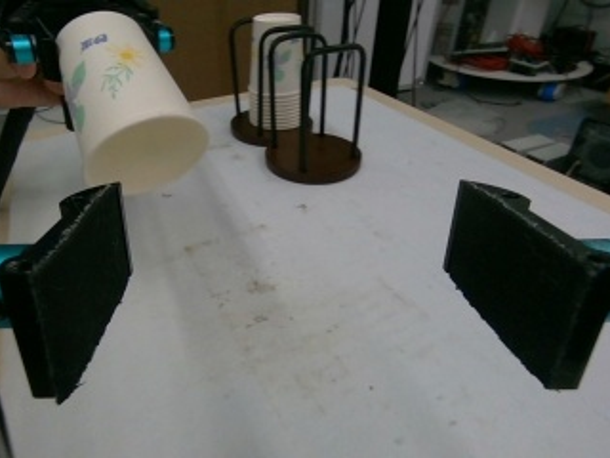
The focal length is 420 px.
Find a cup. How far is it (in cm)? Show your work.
Pixel: (142, 134)
Edges: (71, 113), (177, 88)
Size in pixels = sqrt((177 - 71)**2 + (113 - 88)**2) = 109 px
True size ~ 5.2 cm
Depth = focal length * true size / size in pixels = 420 * 5.2 / 109 = 20.0 cm
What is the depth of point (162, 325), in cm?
28.2
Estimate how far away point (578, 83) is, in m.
2.53
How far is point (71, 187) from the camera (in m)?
0.43
